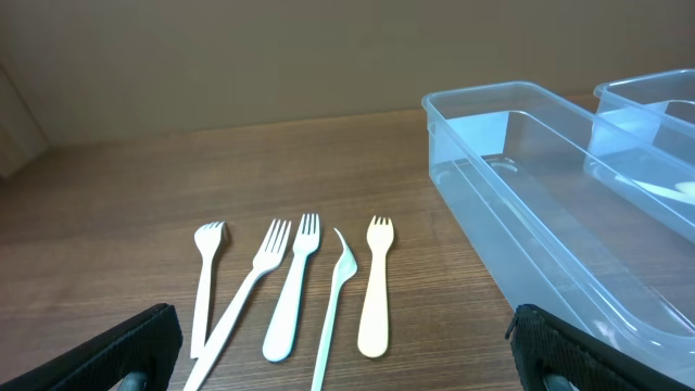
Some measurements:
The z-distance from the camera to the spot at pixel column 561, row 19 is 53.3 cm.
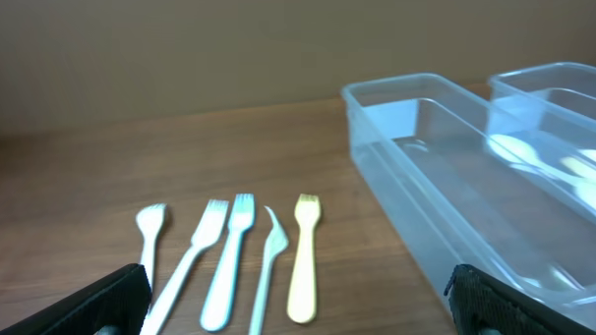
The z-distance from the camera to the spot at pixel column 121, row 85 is 57.4 cm.
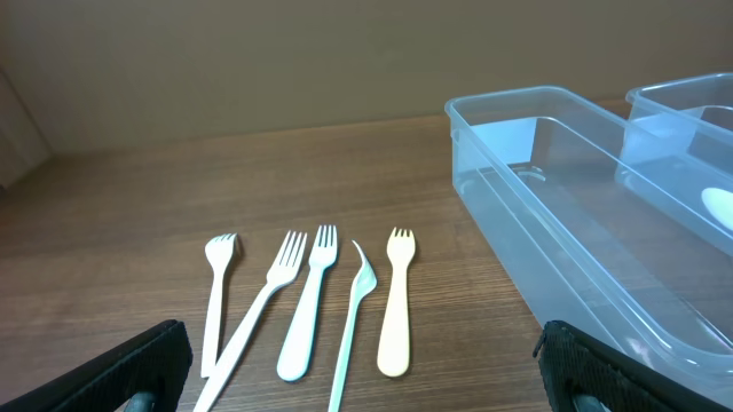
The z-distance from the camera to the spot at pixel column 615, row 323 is 18.2 cm.
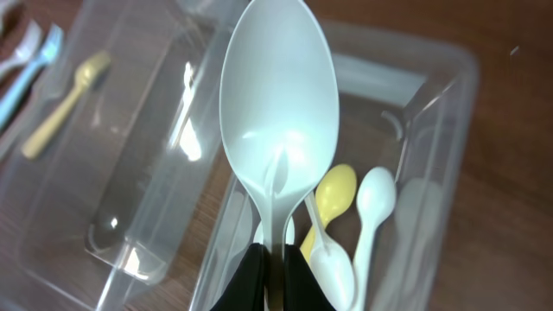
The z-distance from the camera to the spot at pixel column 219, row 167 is 29.4 cm.
